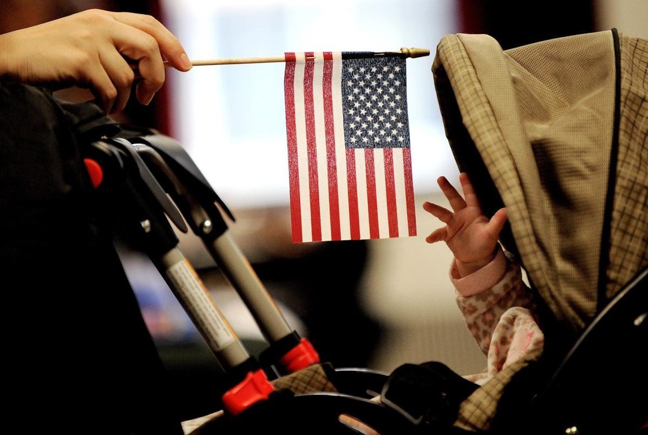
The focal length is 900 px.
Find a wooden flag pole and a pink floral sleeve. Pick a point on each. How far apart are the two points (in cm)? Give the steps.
Wooden flag pole: pixel (283, 59), depth ≈ 74.4 cm
Pink floral sleeve: pixel (498, 313), depth ≈ 75.9 cm
Gap in the image plane ≈ 27.8 cm
Depth gap = 75.9 - 74.4 = 1.5 cm
Total distance = √(gap in the image plane² + depth gap²) = √(27.8² + 1.5²) = 27.8 cm
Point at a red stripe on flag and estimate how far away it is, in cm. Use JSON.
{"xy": [292, 148], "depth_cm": 76.5}
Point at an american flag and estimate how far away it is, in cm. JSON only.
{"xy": [349, 146], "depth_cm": 77.1}
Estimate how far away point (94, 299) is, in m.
0.532
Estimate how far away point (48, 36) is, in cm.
60.4
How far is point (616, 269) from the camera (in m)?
0.631
